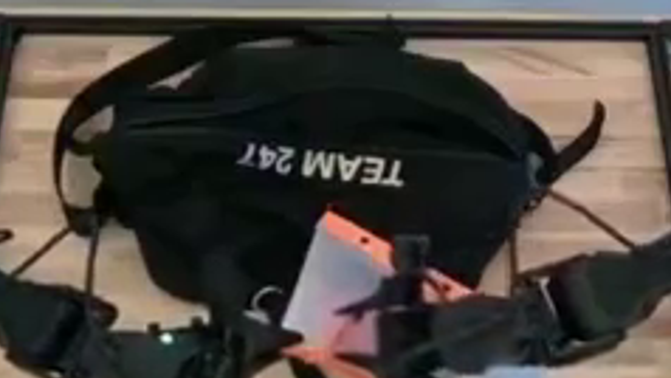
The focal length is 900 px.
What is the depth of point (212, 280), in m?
0.800
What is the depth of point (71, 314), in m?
0.779
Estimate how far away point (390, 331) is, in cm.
76.2
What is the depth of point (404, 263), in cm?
81.9
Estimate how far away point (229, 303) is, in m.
0.783
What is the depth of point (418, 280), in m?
0.837
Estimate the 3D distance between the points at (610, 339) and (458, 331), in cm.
12.9
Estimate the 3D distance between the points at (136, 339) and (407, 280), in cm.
25.4
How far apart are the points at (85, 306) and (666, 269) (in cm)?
48.9
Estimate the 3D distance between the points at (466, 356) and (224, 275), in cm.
23.0
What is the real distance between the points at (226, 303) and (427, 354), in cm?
17.9
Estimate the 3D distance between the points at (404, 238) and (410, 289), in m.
0.050
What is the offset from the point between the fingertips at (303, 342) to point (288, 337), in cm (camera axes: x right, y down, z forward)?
-1.4, -0.7, -0.7
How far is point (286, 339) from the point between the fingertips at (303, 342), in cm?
2.2
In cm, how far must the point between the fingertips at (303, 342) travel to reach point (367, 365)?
7.2
